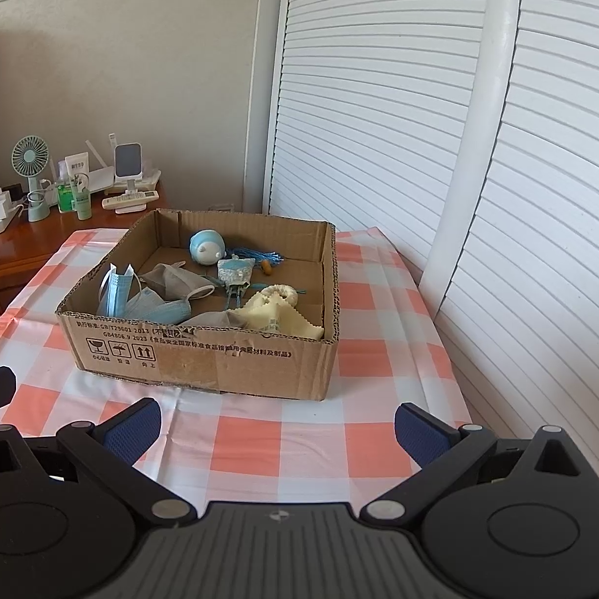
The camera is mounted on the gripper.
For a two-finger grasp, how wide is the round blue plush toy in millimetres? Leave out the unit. 46
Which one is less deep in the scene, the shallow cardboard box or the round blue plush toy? shallow cardboard box
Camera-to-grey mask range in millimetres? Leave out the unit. 393
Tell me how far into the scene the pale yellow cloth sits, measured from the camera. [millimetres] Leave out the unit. 369
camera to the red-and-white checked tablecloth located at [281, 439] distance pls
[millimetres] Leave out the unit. 304
